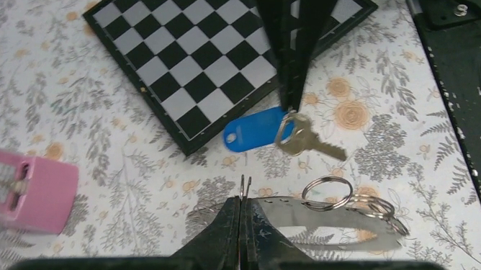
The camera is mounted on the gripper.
Before the grasp: does the blue-tagged key fit within a 0.05 m grip aperture? Reply YES or NO.
YES

How far does the camera sit from the chessboard?
about 0.439 m

The blue-tagged key is how far from the camera?
about 0.197 m

How far off is the chessboard near [183, 37] from the blue-tagged key near [248, 134]?
about 0.306 m

